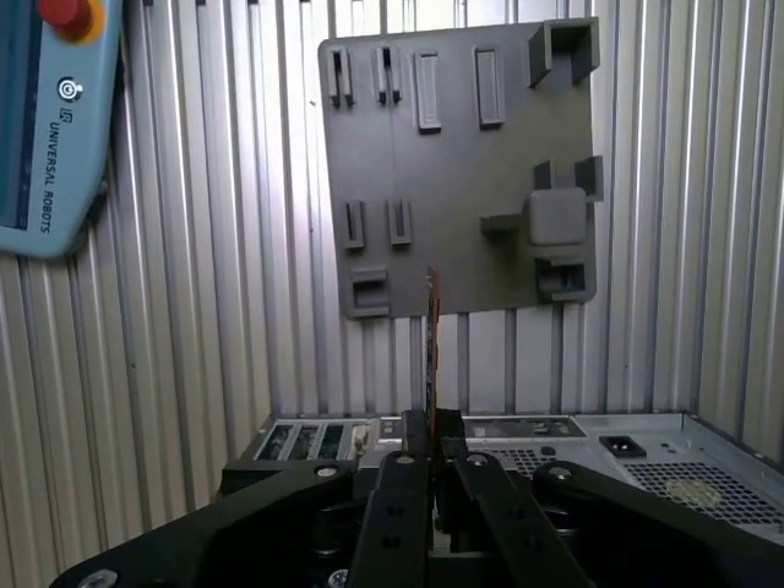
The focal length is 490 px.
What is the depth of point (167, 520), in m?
0.419
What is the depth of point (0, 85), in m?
0.341
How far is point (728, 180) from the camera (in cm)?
38.4
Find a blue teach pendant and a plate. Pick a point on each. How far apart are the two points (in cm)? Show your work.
Blue teach pendant: at (49, 121), depth ≈ 34.0 cm
Plate: at (453, 159), depth ≈ 37.5 cm
Gap in the image plane ≈ 29.2 cm
Depth gap = 37.5 − 34.0 = 3.5 cm
Total distance = √(gap in the image plane² + depth gap²) = √(29.2² + 3.5²) = 29.4 cm
